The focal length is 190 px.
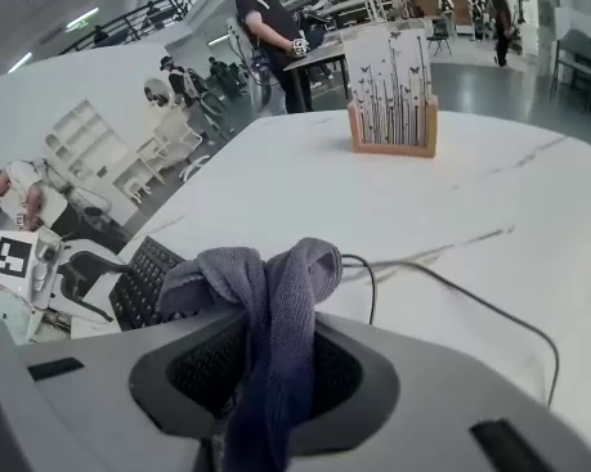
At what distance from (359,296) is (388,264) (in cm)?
3.4

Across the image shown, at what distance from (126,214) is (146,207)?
1.465ft

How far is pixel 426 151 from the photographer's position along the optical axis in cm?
18.7

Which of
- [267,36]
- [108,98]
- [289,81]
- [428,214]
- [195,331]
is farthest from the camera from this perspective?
[108,98]

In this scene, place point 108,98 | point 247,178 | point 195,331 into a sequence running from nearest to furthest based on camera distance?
point 195,331 → point 247,178 → point 108,98

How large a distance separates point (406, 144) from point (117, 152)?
3.577 m

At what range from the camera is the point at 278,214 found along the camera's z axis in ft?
0.732

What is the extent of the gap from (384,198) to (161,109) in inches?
150.08

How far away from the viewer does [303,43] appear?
949 mm

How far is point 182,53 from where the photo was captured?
2.572m

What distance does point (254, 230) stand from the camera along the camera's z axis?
0.724 ft

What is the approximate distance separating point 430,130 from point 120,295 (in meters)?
0.459

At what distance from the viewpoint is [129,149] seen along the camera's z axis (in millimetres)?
2192

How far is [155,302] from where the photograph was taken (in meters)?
0.189

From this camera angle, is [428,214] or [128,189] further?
[128,189]

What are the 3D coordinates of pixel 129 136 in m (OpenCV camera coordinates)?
(-2.584, -1.511, 2.137)

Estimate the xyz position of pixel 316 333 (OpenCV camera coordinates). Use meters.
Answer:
(0.010, 0.046, 0.089)

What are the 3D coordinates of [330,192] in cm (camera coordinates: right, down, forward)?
(4.0, -4.8, 21.5)

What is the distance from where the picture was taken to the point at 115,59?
1526 millimetres

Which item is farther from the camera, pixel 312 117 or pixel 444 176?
pixel 312 117

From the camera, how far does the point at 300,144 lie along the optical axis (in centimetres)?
29.9

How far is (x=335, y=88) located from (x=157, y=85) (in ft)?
9.689
